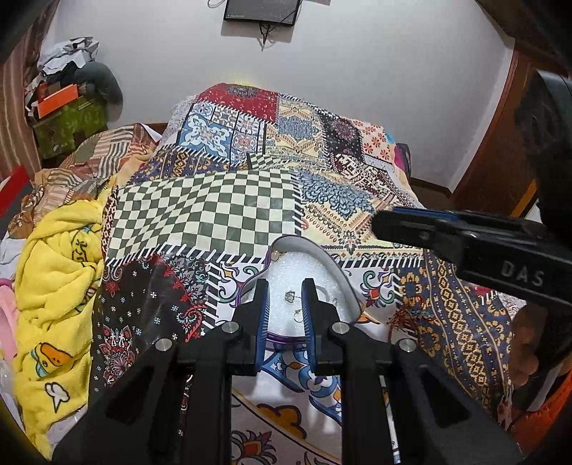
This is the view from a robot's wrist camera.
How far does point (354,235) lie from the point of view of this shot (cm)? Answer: 24.6 cm, roughly.
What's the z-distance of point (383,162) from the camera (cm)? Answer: That's 66.1 cm.
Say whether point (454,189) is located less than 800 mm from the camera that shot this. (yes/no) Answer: No
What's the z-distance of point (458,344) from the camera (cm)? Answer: Around 18.8 cm.
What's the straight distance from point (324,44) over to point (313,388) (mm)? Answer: My estimate is 1495 mm.
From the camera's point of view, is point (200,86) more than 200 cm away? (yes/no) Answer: No
